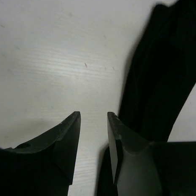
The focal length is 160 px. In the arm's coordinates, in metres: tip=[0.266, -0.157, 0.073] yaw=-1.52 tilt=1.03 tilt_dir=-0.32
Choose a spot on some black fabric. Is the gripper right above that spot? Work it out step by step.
Black fabric: at (168, 70)
Spot straight below the gripper: (67, 112)
Offset right in the picture ≈ 0.179 m
Offset up in the picture ≈ 0.070 m
Picture right, in the arm's axes = (cos(yaw), sin(yaw)) = (cos(-1.52), sin(-1.52)) = (0.051, -0.999)
Picture up, in the arm's axes = (-sin(yaw), cos(yaw)) = (0.999, 0.051)
Move = offset right × picture right + offset up × picture up = 0.179 × (0.051, -0.999) + 0.070 × (0.999, 0.051) = (0.079, -0.175) m
Target = tip + move = (0.266, -0.157) + (0.079, -0.175) = (0.345, -0.332) m
Distance to move = √(0.079² + (-0.175)²) = 0.192 m
Lined up (within 0.02 m)? 0.192 ≥ 0.02, so no
